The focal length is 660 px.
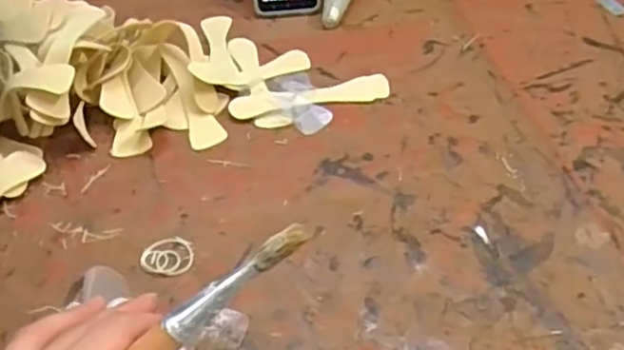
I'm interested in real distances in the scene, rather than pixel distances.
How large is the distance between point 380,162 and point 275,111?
0.374ft

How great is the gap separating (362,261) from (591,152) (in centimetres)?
23.6

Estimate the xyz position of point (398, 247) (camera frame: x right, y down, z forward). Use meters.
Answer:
(0.070, 0.059, 0.532)

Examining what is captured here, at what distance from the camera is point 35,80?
565 millimetres

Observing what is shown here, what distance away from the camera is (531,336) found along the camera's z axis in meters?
0.48

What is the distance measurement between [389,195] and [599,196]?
0.577 feet

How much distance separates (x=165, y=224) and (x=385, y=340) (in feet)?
0.67

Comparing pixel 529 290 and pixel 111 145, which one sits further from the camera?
pixel 111 145

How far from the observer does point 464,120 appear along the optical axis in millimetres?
636

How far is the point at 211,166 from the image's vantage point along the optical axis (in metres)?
0.59

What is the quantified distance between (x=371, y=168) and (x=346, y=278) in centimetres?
12.1

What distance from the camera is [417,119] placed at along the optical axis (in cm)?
63.7

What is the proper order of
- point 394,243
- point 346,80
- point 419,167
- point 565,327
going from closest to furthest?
point 565,327 < point 394,243 < point 419,167 < point 346,80

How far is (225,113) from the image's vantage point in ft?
2.08

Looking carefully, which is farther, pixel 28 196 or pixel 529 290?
pixel 28 196

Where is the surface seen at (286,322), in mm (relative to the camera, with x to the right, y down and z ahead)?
(-19, 109, 485)

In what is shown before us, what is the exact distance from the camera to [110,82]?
2.093ft

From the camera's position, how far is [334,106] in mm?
645

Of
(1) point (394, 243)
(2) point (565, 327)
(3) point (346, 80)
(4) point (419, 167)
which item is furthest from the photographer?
(3) point (346, 80)

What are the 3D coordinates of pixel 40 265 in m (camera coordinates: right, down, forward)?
(-0.212, 0.071, 0.512)

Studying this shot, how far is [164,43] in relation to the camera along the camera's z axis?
0.68 meters

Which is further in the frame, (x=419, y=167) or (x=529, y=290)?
(x=419, y=167)

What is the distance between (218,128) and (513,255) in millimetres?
287
